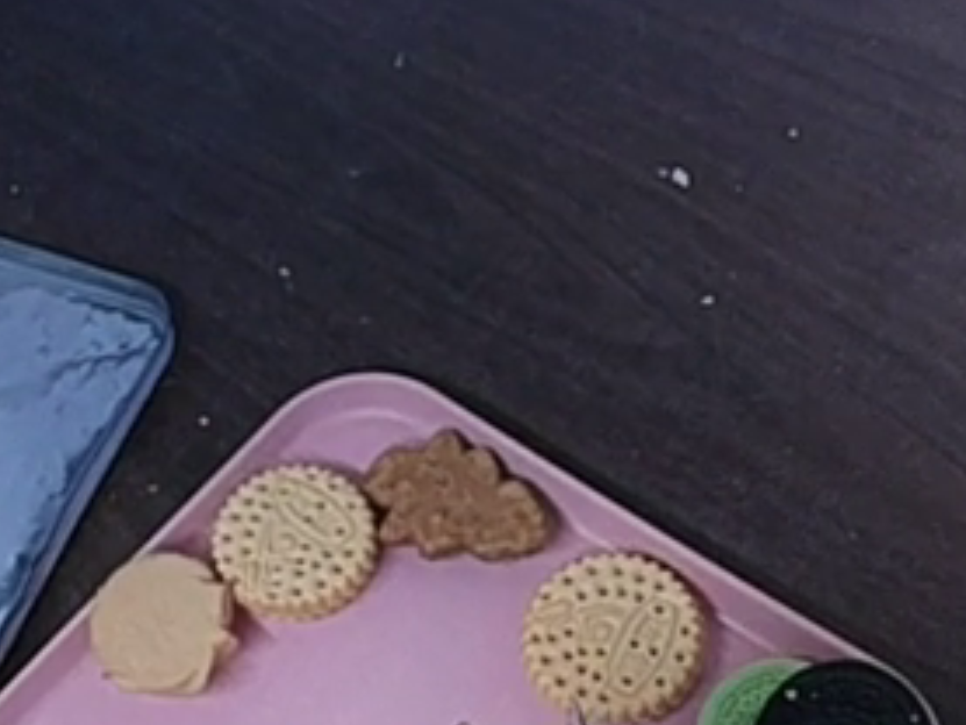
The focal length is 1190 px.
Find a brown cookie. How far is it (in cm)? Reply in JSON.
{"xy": [448, 500], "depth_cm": 32.7}
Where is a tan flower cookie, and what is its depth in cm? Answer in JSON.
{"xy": [158, 622], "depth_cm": 30.6}
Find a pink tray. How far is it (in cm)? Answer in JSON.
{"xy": [329, 719], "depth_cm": 29.9}
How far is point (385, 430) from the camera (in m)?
0.35
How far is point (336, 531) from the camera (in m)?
0.32
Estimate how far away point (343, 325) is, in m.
0.39
